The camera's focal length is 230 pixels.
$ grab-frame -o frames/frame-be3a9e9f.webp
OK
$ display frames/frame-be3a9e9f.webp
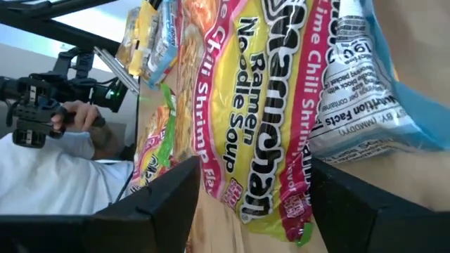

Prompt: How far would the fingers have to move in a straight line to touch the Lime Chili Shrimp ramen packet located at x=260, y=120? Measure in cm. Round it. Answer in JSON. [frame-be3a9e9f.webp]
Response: {"value_cm": 3}

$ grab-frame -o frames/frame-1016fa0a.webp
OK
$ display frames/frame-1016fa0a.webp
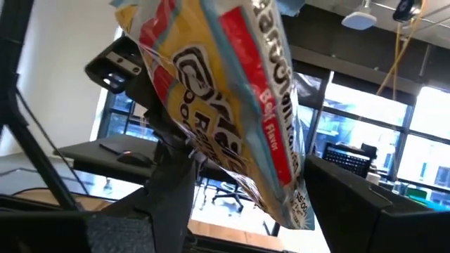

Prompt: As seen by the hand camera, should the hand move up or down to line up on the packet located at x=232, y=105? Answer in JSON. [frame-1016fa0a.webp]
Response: {"value": "up"}

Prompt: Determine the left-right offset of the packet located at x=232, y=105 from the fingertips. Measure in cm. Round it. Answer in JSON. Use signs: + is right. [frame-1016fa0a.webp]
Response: {"right_cm": -1}

